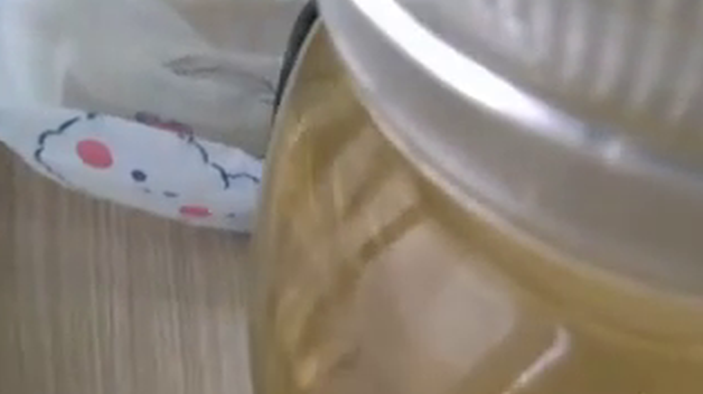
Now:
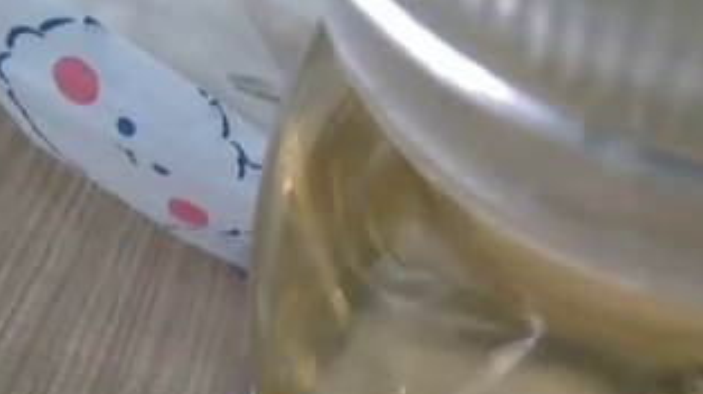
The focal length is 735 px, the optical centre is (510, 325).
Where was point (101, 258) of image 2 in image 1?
[150, 263]
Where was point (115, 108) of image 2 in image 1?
[127, 166]
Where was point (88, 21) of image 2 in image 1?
[91, 115]
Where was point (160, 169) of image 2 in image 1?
[169, 194]
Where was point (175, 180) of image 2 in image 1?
[182, 198]
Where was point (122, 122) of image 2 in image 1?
[134, 172]
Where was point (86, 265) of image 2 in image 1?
[142, 271]
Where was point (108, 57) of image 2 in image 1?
[113, 133]
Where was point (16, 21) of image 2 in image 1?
[41, 128]
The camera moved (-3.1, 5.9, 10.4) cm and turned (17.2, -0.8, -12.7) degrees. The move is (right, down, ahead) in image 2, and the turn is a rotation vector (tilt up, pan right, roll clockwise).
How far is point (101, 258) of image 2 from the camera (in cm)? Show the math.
Same point in image 1: (150, 263)
Lens distortion: small
With the camera's turn undone = (150, 263) rotated by (-17.2, 0.8, 12.7) degrees = (159, 407)
Disparity in y = 407 - 258 = 149 px
Pixels from centre = 407 - 325 = 82 px
Depth = (focal length * move down - pixels from centre * move ahead) / disparity = (735 * 5.9 - 82 * 10.4) / 149 = (4336.5 - 852.8) / 149 = 3483.7 / 149 = 23.4 cm
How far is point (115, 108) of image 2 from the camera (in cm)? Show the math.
Same point in image 1: (127, 166)
Lens distortion: small
With the camera's turn undone = (127, 166) rotated by (-17.2, 0.8, 12.7) degrees = (171, 312)
Disparity in y = 312 - 108 = 204 px
Pixels from centre = 312 - 325 = -13 px
Depth = (focal length * move down - pixels from centre * move ahead) / disparity = (735 * 5.9 - (-13) * 10.4) / 204 = (4336.5 - (-135.2)) / 204 = 4471.7 / 204 = 21.9 cm
